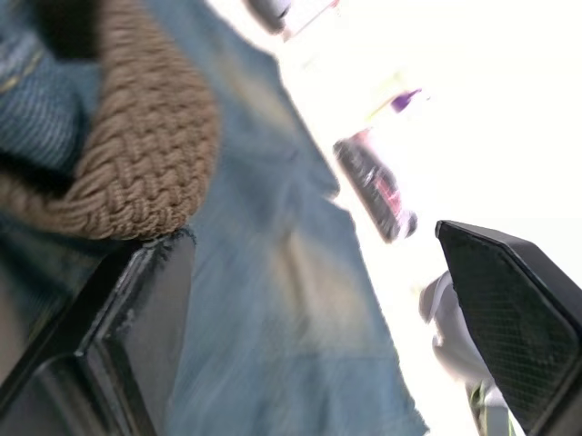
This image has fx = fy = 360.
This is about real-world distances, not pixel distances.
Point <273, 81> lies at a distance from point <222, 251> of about 41.4 cm.
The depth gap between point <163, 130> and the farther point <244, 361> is 13.2 cm.
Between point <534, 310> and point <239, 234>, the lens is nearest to point <534, 310>.
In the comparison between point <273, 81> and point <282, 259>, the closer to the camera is point <282, 259>.
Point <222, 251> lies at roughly 23.8 cm from the camera.
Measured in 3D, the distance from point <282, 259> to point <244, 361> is 11.3 cm.
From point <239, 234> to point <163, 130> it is 19.9 cm.
